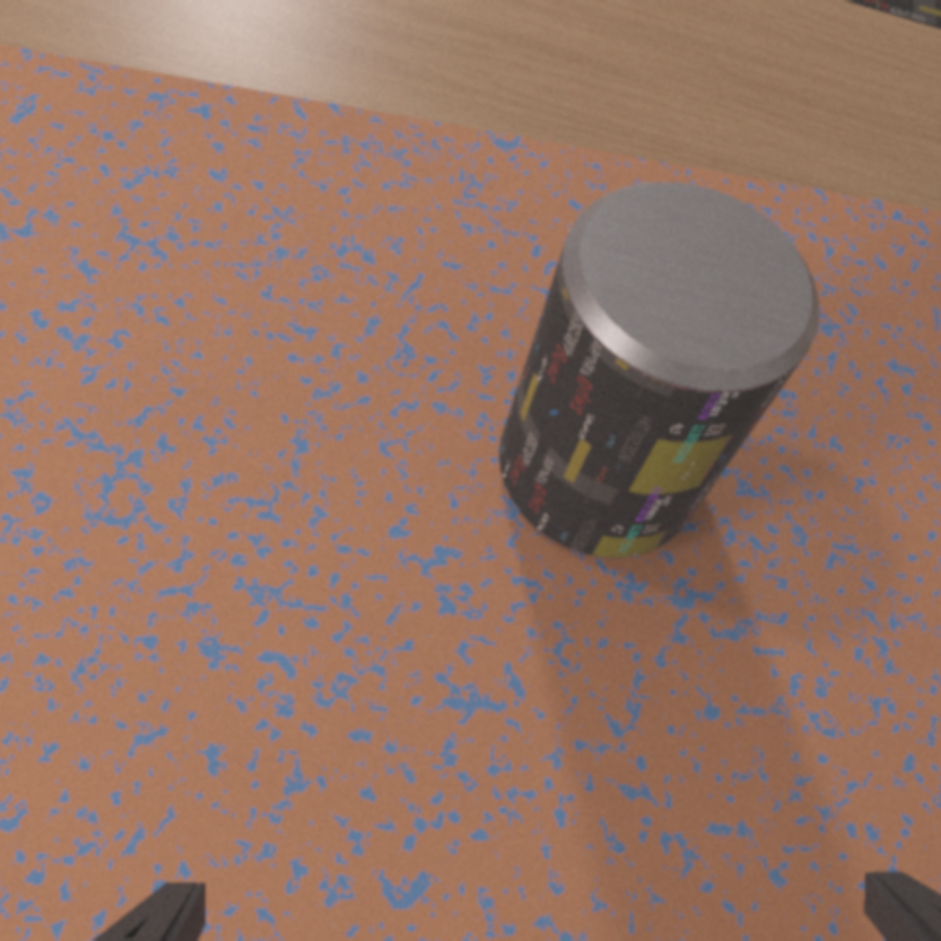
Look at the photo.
With the gripper as reference, the can located at (651, 363) sits to the right.
The off-center distance of the spot at pixel (416, 638) from the gripper centerline is 23 millimetres to the left.
The gripper's remaining advance to be level with the can located at (651, 363) is 150 millimetres.
Moving straight along its axis, the tool tip reaches the level of the spot at pixel (416, 638) after 213 millimetres.
In the wrist camera image, pointing straight at the can located at (651, 363) requires the gripper to move up.
